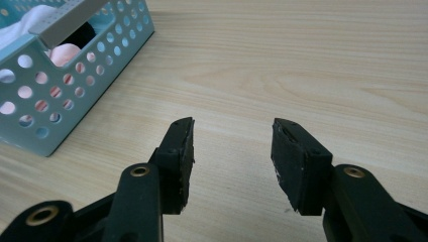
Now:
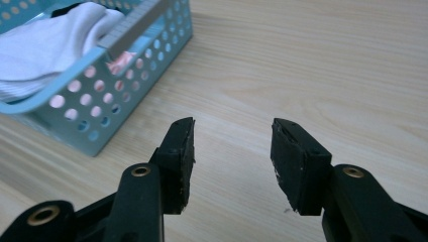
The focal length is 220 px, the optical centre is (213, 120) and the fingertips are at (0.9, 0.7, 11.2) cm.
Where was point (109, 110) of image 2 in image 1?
[59, 105]
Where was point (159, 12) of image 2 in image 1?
[105, 1]
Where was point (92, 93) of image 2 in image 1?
[33, 85]
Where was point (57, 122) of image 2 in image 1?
out of view
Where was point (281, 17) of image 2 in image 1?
[241, 5]
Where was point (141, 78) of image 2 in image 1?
[96, 72]
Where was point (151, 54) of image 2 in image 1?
[105, 48]
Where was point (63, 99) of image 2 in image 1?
out of view
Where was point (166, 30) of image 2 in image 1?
[119, 24]
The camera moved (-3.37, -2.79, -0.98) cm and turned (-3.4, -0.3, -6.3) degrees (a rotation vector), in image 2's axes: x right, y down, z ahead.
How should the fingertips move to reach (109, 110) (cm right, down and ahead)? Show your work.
Same point in image 1: (59, 105)
Lens distortion: small
Corrected for the turn = (59, 105) rotated by (3.4, 0.3, 6.3) degrees = (63, 75)
Parallax in x = 63 - 109 = -46 px
Pixels from centre = 63 - 213 = -150 px
Depth = (focal length × move right - pixels from centre × move ahead) / parallax = (220 × (-3.37) - (-150) × (-0.98)) / (-46) = (-741.4 - 147) / (-46) = -888.4 / (-46) = 19.3 cm
Right of the camera = (x - centre x) × depth / focal length = (109 - 213) × 19.3 / 220 = -9.1 cm
Down from the camera = (y - centre y) × depth / focal length = (110 - 120) × 19.3 / 220 = -0.9 cm
From the fingertips = (right, down, depth) - fingertips = (-9.1, -0.9, 19.3) - (0.9, 0.7, 11.2) = (-10.0, -1.6, 8.1) cm
Would the fingertips close on that exact spot? no
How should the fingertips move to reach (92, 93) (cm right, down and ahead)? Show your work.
Same point in image 1: (33, 85)
Lens distortion: small
Corrected for the turn = (33, 85) rotated by (3.4, 0.3, 6.3) degrees = (38, 52)
Parallax in x = 38 - 92 = -54 px
Pixels from centre = 38 - 213 = -175 px
Depth = (focal length × move right - pixels from centre × move ahead) / parallax = (220 × (-3.37) - (-175) × (-0.98)) / (-54) = (-741.4 - 171.5) / (-54) = -912.9 / (-54) = 16.9 cm
Right of the camera = (x - centre x) × depth / focal length = (92 - 213) × 16.9 / 220 = -9.3 cm
Down from the camera = (y - centre y) × depth / focal length = (93 - 120) × 16.9 / 220 = -2.1 cm
From the fingertips = (right, down, depth) - fingertips = (-9.3, -2.1, 16.9) - (0.9, 0.7, 11.2) = (-10.2, -2.8, 5.7) cm
Would the fingertips close on that exact spot? no
